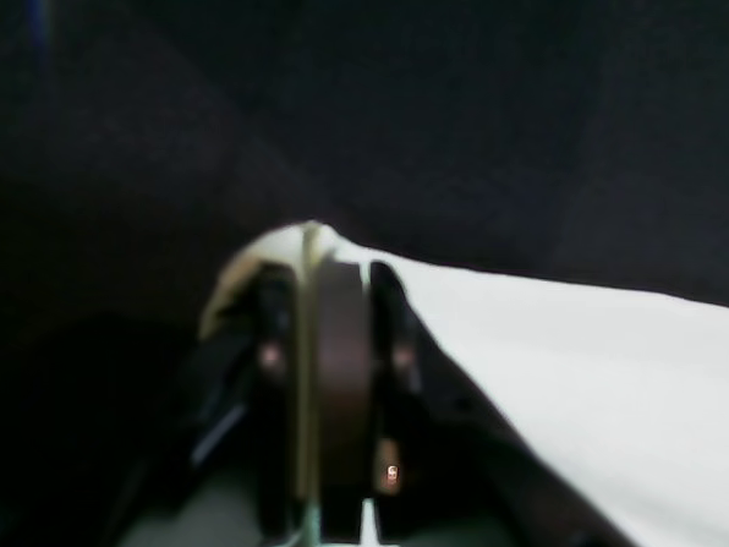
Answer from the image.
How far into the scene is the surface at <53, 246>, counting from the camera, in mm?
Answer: 199mm.
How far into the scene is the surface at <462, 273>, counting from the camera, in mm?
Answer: 211mm.
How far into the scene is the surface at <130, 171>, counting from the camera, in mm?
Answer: 208mm.
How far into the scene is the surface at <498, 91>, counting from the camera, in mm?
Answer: 241mm.
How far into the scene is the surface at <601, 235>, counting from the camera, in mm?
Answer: 242mm.
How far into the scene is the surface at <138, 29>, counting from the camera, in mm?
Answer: 216mm.
